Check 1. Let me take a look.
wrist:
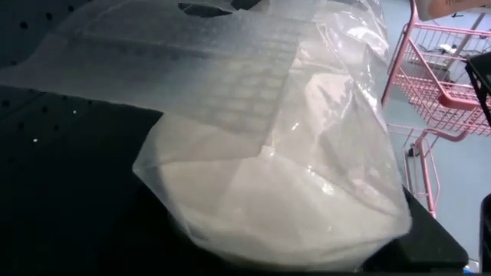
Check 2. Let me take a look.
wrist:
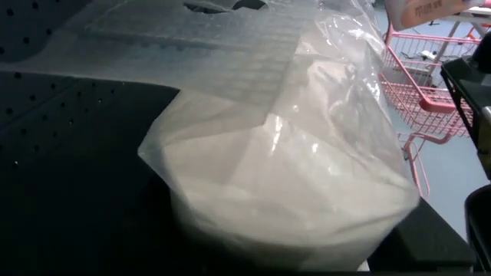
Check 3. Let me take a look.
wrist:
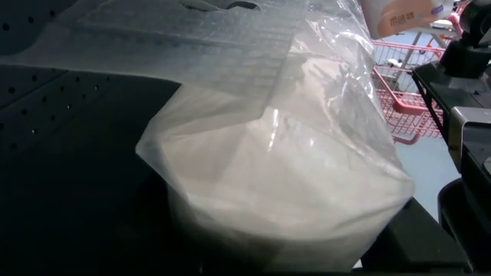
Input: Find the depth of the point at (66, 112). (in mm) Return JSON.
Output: {"value_mm": 312}
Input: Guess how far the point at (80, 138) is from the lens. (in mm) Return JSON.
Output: {"value_mm": 299}
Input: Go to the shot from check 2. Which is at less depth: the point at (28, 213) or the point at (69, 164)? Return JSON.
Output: {"value": "point at (28, 213)"}
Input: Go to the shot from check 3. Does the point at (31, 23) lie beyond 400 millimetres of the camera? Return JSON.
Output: {"value": false}
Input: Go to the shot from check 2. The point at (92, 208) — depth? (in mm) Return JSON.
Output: {"value_mm": 254}
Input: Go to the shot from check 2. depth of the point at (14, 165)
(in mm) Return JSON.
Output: {"value_mm": 262}
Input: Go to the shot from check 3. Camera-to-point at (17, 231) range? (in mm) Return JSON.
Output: {"value_mm": 216}
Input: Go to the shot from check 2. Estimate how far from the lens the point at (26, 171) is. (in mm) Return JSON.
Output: {"value_mm": 269}
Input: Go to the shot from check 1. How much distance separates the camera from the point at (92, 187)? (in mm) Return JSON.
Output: {"value_mm": 256}
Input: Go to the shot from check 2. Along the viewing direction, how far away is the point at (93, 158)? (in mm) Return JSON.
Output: {"value_mm": 294}
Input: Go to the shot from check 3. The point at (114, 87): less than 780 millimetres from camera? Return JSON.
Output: {"value": true}
